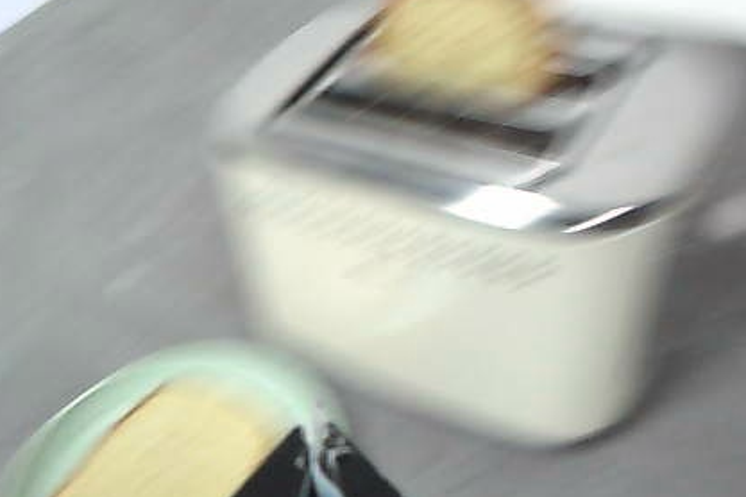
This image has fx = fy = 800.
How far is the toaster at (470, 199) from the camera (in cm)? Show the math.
Real size ≈ 24.3 cm
Edge pixels: (217, 118), (668, 263)
Size in the image = √((668 - 217)² + (263 - 118)²) = 474 px
Distance = focal length × real size / size in the image = 800 × 24.3 / 474 = 41.0 cm
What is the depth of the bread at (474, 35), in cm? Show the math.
Real size ≈ 9.7 cm
Edge pixels: (378, 19), (557, 49)
Size in the image = √((557 - 378)² + (49 - 19)²) = 181 px
Distance = focal length × real size / size in the image = 800 × 9.7 / 181 = 42.9 cm
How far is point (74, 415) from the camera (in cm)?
53.8
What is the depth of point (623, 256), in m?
0.36
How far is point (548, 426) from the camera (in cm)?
45.1
